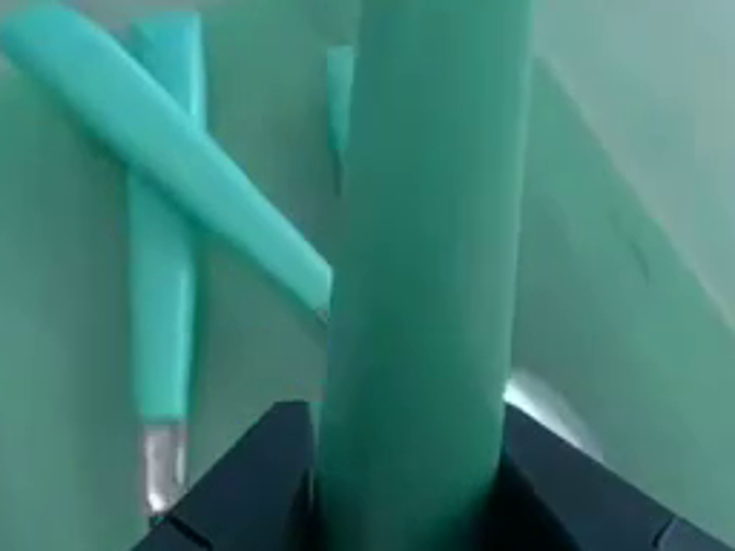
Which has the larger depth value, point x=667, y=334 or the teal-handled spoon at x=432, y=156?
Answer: point x=667, y=334
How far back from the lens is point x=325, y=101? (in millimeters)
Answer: 242
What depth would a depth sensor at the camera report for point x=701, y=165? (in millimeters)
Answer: 234
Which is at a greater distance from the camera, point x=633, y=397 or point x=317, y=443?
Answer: point x=633, y=397
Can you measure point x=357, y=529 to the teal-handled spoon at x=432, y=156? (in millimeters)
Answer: 35
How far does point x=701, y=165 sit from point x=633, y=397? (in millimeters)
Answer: 67
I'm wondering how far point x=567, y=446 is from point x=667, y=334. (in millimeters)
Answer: 128
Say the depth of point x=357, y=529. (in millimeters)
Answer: 85
